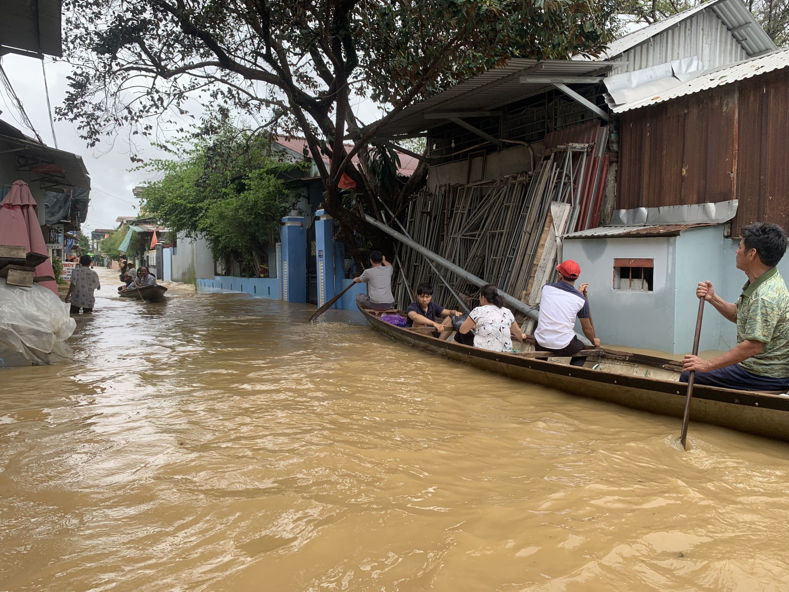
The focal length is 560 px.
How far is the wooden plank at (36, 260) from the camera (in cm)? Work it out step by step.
Edge pixels: (25, 257), (48, 257)
Actual span ~ 27.9 cm
Span in the image = 48 - 25 = 23 px
Distance from the camera = focal length * actual span / span in the image = 560 * 27.9 / 23 = 679.3 cm
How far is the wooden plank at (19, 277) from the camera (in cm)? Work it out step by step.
Edge pixels: (0, 271), (34, 276)
Actual span ~ 40.5 cm
Span in the image = sqrt((34 - 0)**2 + (276 - 271)**2) = 34 px
Distance from the camera = focal length * actual span / span in the image = 560 * 40.5 / 34 = 667.1 cm
